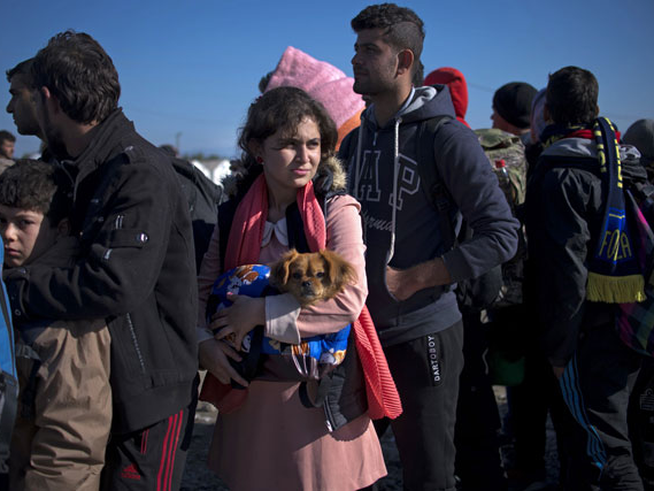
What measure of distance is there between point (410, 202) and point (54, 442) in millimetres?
1686

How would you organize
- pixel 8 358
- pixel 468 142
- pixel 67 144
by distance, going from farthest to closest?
pixel 468 142 > pixel 67 144 > pixel 8 358

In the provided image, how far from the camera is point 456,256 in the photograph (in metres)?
2.47

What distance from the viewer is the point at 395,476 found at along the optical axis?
4.13 meters

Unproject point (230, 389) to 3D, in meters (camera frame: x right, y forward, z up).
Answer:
(-0.38, 2.30, -0.56)

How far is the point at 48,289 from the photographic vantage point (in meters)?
1.86

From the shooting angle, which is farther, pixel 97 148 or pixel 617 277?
pixel 617 277

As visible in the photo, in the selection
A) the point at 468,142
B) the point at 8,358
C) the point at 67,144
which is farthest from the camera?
the point at 468,142

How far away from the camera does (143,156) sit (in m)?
2.02

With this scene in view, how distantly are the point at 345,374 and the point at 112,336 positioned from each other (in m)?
0.87

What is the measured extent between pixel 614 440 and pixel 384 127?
195 centimetres

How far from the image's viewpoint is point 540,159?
315cm

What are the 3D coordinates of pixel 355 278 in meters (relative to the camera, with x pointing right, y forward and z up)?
(0.10, 2.12, -0.12)

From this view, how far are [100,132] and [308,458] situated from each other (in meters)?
1.41

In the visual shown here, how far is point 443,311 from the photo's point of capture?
268 cm

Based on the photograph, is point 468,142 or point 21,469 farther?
point 468,142

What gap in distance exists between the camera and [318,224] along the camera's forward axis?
223 centimetres

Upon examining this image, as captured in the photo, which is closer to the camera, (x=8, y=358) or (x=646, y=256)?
(x=8, y=358)

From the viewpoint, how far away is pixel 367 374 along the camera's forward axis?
2.28 metres

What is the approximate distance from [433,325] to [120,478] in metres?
1.41

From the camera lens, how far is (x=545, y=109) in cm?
394

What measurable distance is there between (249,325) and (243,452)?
55cm

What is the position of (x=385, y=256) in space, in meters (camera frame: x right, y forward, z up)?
(0.27, 2.64, -0.05)
